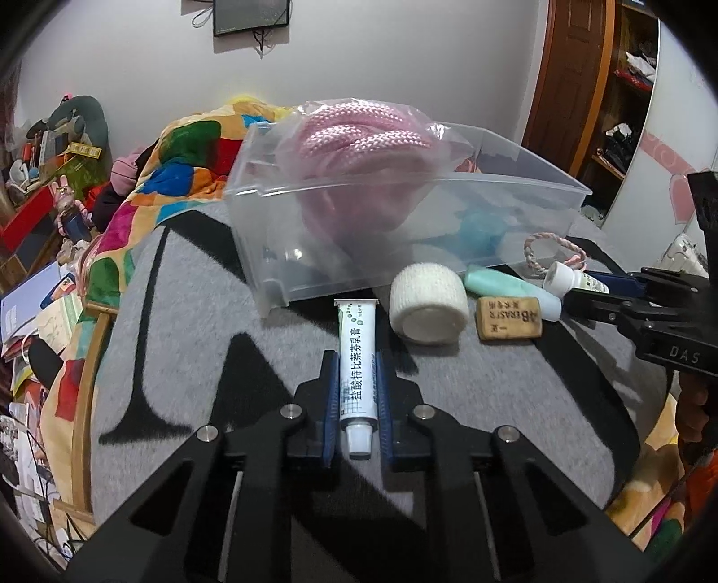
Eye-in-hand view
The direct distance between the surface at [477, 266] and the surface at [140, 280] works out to 25.2 cm.
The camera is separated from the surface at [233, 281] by 16.7 cm.
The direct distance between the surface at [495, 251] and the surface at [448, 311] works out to 8.9 cm.
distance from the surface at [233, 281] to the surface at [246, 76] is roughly 159.1 cm
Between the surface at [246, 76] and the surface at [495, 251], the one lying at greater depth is the surface at [246, 76].
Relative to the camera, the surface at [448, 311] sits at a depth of 11.7 cm.
